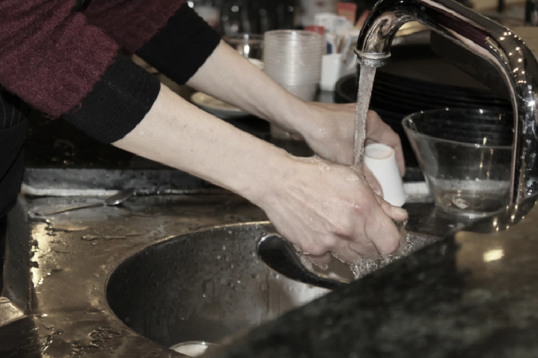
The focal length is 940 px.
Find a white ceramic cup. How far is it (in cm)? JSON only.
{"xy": [386, 172], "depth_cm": 107.6}
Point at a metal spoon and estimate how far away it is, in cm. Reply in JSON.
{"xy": [105, 203], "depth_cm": 116.3}
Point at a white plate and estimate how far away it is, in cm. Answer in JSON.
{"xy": [217, 106], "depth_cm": 141.0}
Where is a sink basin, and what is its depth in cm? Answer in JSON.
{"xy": [204, 285], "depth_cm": 113.5}
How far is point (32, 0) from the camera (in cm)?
83.0
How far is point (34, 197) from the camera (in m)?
1.17
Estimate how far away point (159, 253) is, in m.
1.09
